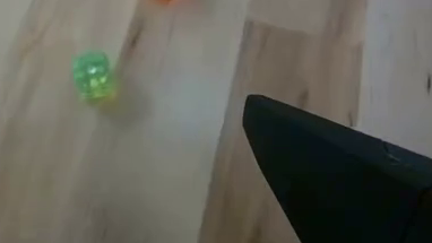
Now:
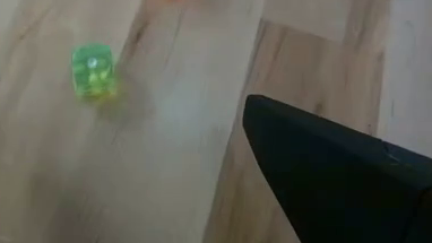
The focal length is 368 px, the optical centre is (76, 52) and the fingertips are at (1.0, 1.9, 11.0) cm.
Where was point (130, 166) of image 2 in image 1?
[131, 164]
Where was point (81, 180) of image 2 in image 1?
[87, 178]
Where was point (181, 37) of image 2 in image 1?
[174, 40]
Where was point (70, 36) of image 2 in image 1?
[72, 45]
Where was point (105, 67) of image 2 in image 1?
[103, 72]
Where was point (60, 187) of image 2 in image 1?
[67, 185]
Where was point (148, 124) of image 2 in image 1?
[146, 123]
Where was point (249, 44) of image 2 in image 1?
[236, 44]
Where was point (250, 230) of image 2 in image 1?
[242, 218]
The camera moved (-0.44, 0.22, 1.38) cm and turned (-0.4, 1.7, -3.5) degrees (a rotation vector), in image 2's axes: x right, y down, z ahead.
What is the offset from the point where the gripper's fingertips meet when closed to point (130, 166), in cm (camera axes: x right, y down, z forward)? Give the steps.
Match in image 1: (131, 164)
Lens distortion: small
Without the rotation = (131, 164) rotated by (0.4, -1.7, 3.5) degrees = (113, 164)
Parallax in x = 113 - 130 = -17 px
Pixels from centre = 113 - 76 = 37 px
Depth = (focal length * move right - pixels from centre * move ahead) / parallax = (368 * (-0.44) - 37 * 1.38) / (-17) = (-161.92 - 51.06) / (-17) = -212.98 / (-17) = 12.5 cm
Right of the camera = (x - centre x) * depth / focal length = (130 - 76) * 12.5 / 368 = 1.8 cm
Down from the camera = (y - centre y) * depth / focal length = (166 - 52) * 12.5 / 368 = 3.9 cm
Offset = (right, down, depth) - fingertips = (1.8, 3.9, 12.5) - (1.0, 1.9, 11.0) = (0.8, 2.0, 1.5) cm
Between the fingers? no
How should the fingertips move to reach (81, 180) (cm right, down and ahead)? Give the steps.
Match in image 1: (87, 178)
Lens distortion: small, but the point shifts too little to triangulate reliably
Estimated depth ~ 12.2 cm
Right of the camera = (x - centre x) * depth / focal length = (81 - 76) * 12.2 / 368 = 0.2 cm
Down from the camera = (y - centre y) * depth / focal length = (180 - 52) * 12.2 / 368 = 4.2 cm
Offset = (right, down, depth) - fingertips = (0.2, 4.2, 12.2) - (1.0, 1.9, 11.0) = (-0.8, 2.3, 1.2) cm
Between the fingers? no
